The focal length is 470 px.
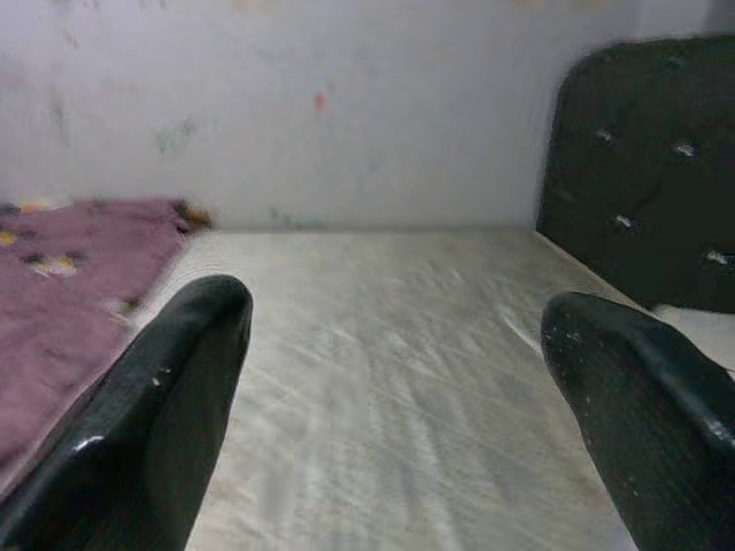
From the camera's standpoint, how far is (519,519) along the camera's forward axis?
535 millimetres

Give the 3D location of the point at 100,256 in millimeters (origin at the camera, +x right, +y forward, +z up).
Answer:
(-660, 1125, 47)

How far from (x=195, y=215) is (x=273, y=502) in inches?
39.51

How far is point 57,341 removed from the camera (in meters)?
0.802

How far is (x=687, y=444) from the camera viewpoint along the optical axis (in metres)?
0.062

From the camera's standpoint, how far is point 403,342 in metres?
0.867

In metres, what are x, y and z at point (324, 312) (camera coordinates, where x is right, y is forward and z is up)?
(-0.100, 0.962, -0.076)

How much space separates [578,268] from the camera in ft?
3.955

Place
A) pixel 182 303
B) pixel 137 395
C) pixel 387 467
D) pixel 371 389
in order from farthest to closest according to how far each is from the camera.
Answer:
pixel 371 389
pixel 387 467
pixel 182 303
pixel 137 395

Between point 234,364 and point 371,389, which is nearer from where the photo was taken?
point 234,364

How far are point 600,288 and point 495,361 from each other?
0.436m

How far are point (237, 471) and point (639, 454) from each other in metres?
0.595

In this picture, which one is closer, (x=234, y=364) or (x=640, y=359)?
(x=640, y=359)

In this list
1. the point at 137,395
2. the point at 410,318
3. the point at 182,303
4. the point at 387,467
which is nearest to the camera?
the point at 137,395

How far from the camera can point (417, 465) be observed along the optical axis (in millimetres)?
602

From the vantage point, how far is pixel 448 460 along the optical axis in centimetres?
61.1

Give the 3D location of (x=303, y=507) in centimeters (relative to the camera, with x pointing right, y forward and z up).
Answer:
(-8.0, 53.9, -26.8)

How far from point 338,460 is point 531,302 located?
61.4cm

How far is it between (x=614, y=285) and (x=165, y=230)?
1.164 meters

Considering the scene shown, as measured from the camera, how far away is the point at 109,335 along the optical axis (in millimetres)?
832

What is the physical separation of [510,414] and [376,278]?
1.688 feet

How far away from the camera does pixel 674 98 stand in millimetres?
932

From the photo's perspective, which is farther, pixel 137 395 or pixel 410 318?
pixel 410 318
